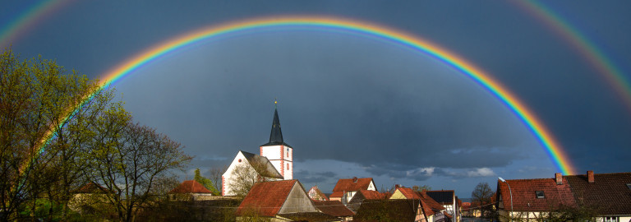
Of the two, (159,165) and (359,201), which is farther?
(359,201)

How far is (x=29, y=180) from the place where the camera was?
15984mm

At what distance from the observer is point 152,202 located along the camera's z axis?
3259 cm

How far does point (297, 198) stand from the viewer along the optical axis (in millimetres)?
40594

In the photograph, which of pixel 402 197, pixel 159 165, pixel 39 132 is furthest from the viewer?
pixel 402 197

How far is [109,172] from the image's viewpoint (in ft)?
91.1

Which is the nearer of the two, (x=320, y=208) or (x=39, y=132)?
(x=39, y=132)

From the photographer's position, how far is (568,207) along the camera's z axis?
28.8 metres

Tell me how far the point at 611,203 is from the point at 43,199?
47033mm

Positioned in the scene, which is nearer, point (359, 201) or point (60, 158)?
point (60, 158)

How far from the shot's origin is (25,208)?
1719 centimetres

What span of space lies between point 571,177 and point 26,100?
50054mm

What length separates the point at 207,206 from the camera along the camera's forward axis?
4597 cm

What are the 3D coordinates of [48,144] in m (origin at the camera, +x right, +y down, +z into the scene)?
(-11.46, 1.43, 17.89)

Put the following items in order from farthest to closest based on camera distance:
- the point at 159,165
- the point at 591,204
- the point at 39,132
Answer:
1. the point at 591,204
2. the point at 159,165
3. the point at 39,132

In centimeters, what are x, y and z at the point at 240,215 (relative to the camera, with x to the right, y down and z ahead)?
(-661, 922, 3662)

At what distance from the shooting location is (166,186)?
33.7 m

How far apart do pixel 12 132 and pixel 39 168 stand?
66.4 inches

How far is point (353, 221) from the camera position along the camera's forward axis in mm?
42281

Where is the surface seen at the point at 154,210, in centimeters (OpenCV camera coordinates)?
(-1315, 813, 3391)

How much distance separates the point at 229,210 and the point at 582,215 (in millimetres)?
29986

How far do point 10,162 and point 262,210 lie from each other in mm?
24898

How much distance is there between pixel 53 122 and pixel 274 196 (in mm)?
23991
